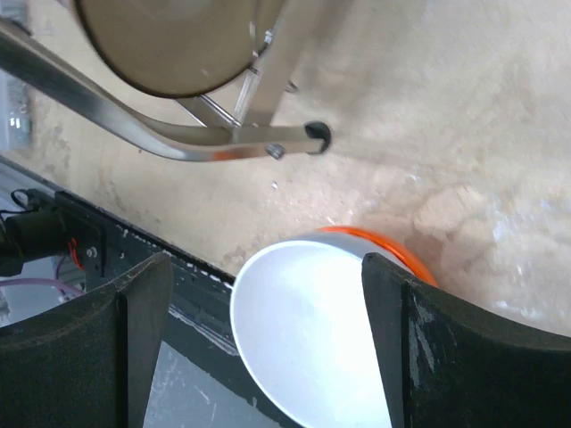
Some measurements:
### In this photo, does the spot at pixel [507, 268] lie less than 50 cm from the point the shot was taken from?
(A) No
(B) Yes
B

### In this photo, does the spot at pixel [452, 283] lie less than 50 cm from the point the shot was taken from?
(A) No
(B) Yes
B

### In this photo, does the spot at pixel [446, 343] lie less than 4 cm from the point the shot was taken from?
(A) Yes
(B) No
B

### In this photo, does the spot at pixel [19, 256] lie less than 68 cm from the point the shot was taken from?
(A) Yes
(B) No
A

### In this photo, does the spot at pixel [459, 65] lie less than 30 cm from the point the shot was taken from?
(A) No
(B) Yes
B

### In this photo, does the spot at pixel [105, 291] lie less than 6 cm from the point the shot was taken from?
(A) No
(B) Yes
A

